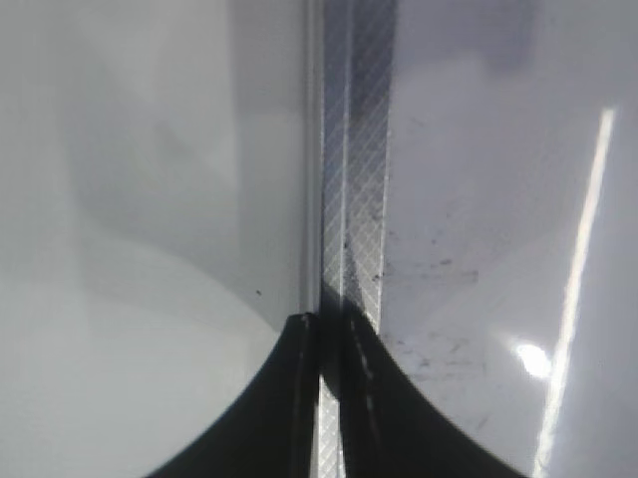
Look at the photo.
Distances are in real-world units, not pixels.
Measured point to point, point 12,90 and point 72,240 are 3 cm apart.
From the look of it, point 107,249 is 11 cm from the camera.
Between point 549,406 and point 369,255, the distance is 8 cm.
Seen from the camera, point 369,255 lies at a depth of 12 cm.
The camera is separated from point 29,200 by 10 cm.
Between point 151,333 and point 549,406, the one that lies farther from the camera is point 549,406.
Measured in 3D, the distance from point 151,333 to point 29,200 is 4 cm.
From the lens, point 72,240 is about 11 cm away.
